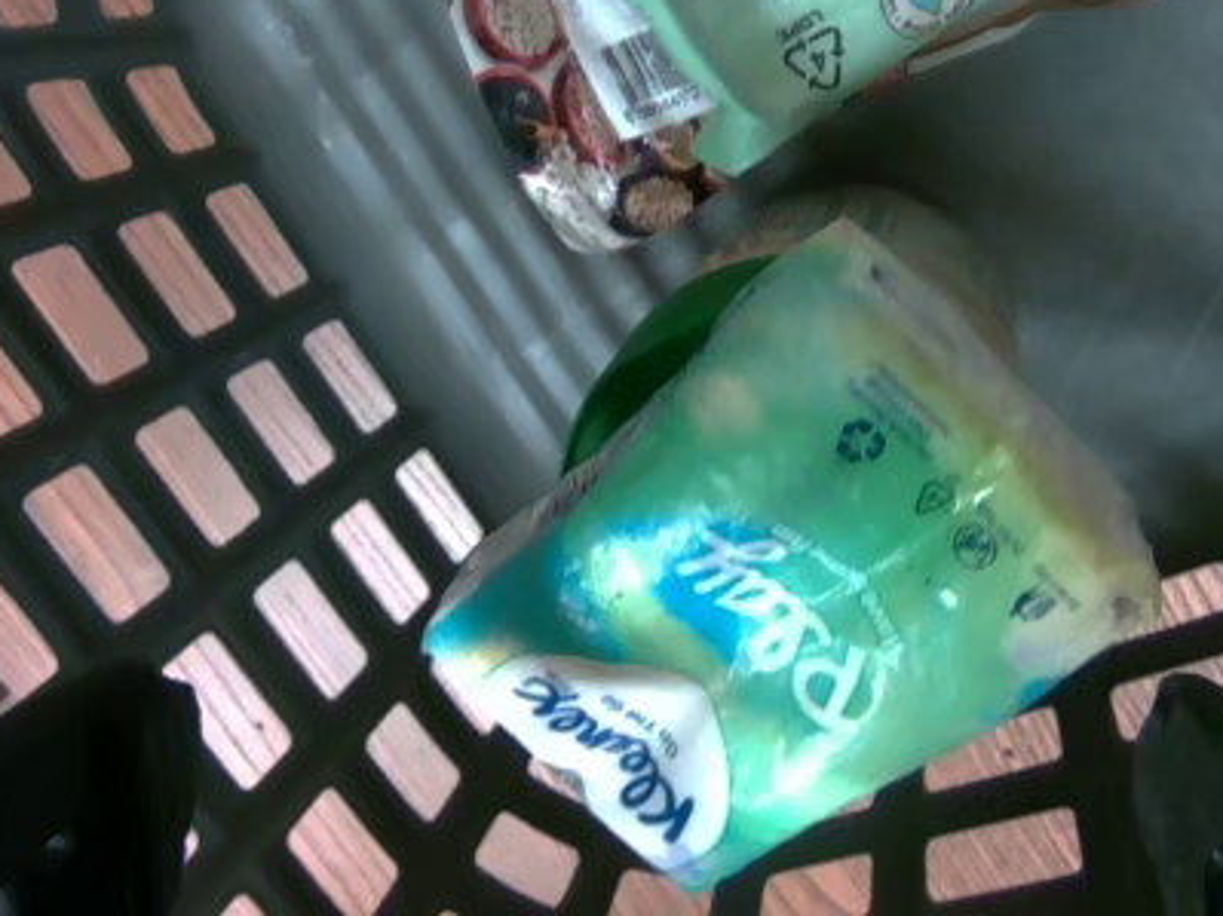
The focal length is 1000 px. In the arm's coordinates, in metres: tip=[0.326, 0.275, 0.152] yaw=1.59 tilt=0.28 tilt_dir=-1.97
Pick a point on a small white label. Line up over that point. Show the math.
Small white label: pixel (648, 99)
Spot straight below the gripper: (689, 616)
Gap right in the picture ≈ -0.029 m
Gap up in the picture ≈ 0.050 m
Picture right, in the arm's axes = (cos(yaw), sin(yaw)) = (cos(1.59), sin(1.59)) = (-0.019, 1.000)
Picture up, in the arm's axes = (-sin(yaw), cos(yaw)) = (-1.000, -0.019)
Move = gap right × picture right + gap up × picture up = -0.029 × (-0.019, 1.000) + 0.050 × (-1.000, -0.019) = (-0.049, -0.030) m
New position = tip + move = (0.326, 0.275) + (-0.049, -0.030) = (0.277, 0.245) m
Length of the move = √((-0.049)² + (-0.030)²) = 0.057 m
Lined up already (within 0.02 m)? 0.057 ≥ 0.02, so no
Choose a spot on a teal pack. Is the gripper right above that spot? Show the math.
Teal pack: pixel (832, 562)
Spot straight below the gripper: (689, 616)
Gap right in the picture ≈ 0.015 m
Gap up in the picture ≈ 0.010 m
Picture right, in the arm's axes = (cos(yaw), sin(yaw)) = (cos(1.59), sin(1.59)) = (-0.019, 1.000)
Picture up, in the arm's axes = (-sin(yaw), cos(yaw)) = (-1.000, -0.019)
Move = gap right × picture right + gap up × picture up = 0.015 × (-0.019, 1.000) + 0.010 × (-1.000, -0.019) = (-0.010, 0.015) m
New position = tip + move = (0.326, 0.275) + (-0.010, 0.015) = (0.316, 0.290) m
Length of the move = √((-0.010)² + 0.015²) = 0.018 m
Lined up (within 0.02 m)? 0.018 < 0.02, so yes
